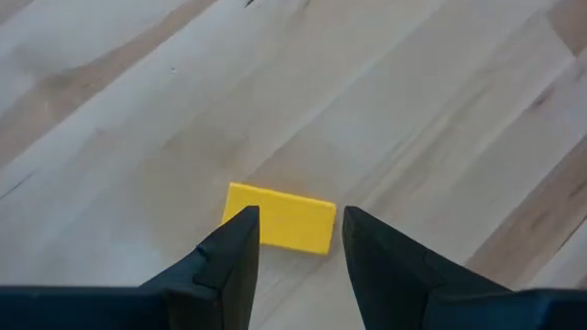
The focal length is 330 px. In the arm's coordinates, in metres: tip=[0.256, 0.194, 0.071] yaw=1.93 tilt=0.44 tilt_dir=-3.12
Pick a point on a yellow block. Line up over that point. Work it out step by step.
Yellow block: at (298, 218)
Going straight down, the gripper lands at: (274, 209)
Offset right in the picture ≈ 0.013 m
Offset up in the picture ≈ -0.005 m
Picture right, in the arm's axes = (cos(yaw), sin(yaw)) = (cos(1.93), sin(1.93)) = (-0.352, 0.936)
Picture up, in the arm's axes = (-sin(yaw), cos(yaw)) = (-0.936, -0.352)
Move = offset right * picture right + offset up * picture up = 0.013 * (-0.352, 0.936) + (-0.005) * (-0.936, -0.352) = (0.000, 0.014) m
Goal = tip + move = (0.256, 0.194) + (0.000, 0.014) = (0.256, 0.208) m
Distance to move = sqrt(0.000^2 + 0.014^2) = 0.014 m
Already lined up (within 0.02 m)? 0.014 < 0.02, so yes
